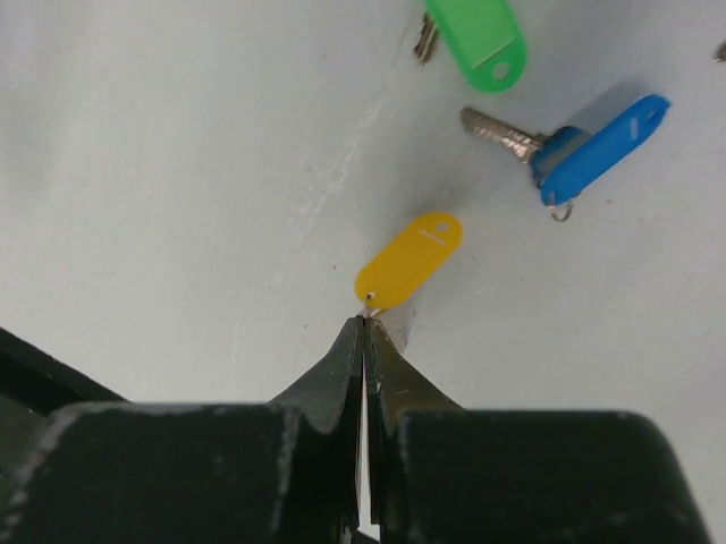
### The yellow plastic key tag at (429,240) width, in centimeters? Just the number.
2.0

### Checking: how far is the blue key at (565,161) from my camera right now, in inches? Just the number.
5.8

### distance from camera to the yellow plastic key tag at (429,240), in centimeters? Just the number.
17.2

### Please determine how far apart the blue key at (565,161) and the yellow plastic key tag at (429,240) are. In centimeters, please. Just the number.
5.5

